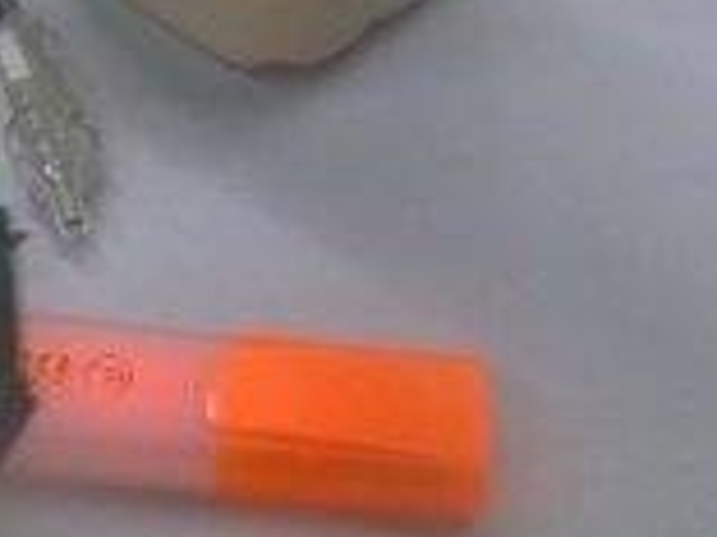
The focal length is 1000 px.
Question: distance camera the point at (314, 39)
Use millimetres.
Answer: Seen from the camera, the point at (314, 39) lies at a depth of 195 mm.

Question: What is the depth value of the point at (374, 98) (millimetres)?
Answer: The camera is separated from the point at (374, 98) by 206 mm.

Question: Tell me which of the point at (103, 392) and the point at (388, 282) is more distant from the lens.
Answer: Of the point at (103, 392) and the point at (388, 282), the one farther from the camera is the point at (388, 282).

Question: Quick one: depth of the point at (540, 149) (millimetres)?
Answer: From the look of it, the point at (540, 149) is 200 mm from the camera.

Question: From this vantage point, how far off is the point at (540, 66) (millimetres)?
Answer: From the viewpoint of this photo, the point at (540, 66) is 215 mm away.

Question: What depth does the camera see the point at (236, 149) at (millimetres)?
Answer: The distance from the camera to the point at (236, 149) is 195 mm.

Question: How far does the point at (374, 98) sit from the point at (314, 39) (millimetres)?
Answer: The point at (374, 98) lies at a distance from the point at (314, 39) of about 19 mm.

